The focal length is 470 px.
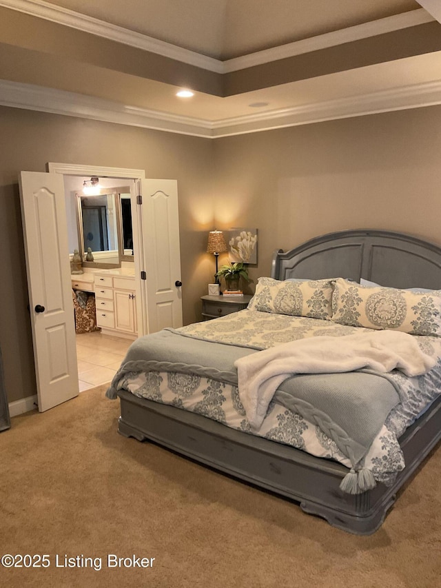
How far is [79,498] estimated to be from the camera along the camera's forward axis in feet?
8.90

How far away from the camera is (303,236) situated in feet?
15.5

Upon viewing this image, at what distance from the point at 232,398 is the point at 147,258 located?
225 cm

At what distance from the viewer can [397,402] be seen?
254 centimetres

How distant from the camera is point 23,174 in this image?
3.53 metres

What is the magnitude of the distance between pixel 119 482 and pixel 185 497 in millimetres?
438

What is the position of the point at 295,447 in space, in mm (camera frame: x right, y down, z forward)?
(397, 811, 2508)

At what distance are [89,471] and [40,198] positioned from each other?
2077mm

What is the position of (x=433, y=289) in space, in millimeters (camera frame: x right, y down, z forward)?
(1755, -40, 3902)

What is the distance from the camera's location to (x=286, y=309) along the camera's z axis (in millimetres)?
4148

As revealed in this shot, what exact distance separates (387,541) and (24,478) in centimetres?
212

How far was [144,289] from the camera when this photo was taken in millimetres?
4676

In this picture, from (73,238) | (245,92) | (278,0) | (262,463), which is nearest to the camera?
(262,463)

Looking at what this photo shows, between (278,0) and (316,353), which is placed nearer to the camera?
(316,353)

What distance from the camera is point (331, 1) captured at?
3098mm

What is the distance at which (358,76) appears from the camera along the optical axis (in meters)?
3.48

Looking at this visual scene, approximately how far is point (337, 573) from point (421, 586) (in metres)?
0.35

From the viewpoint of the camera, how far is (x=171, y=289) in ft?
16.2

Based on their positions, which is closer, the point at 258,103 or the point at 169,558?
the point at 169,558

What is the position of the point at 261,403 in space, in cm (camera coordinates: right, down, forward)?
(23, 60, 260)

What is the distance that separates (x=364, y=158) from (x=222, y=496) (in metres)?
3.11

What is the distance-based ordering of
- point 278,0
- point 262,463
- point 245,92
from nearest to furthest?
point 262,463 < point 278,0 < point 245,92

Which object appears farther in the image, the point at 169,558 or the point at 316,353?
the point at 316,353
